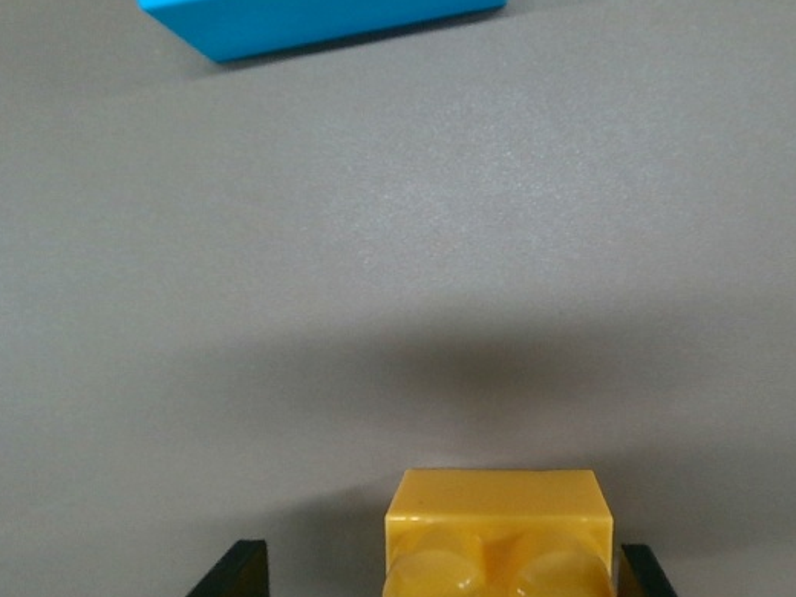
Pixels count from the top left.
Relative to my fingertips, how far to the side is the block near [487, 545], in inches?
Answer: 0.4 in to the right.
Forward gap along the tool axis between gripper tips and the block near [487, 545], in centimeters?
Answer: Around 0.7 cm.
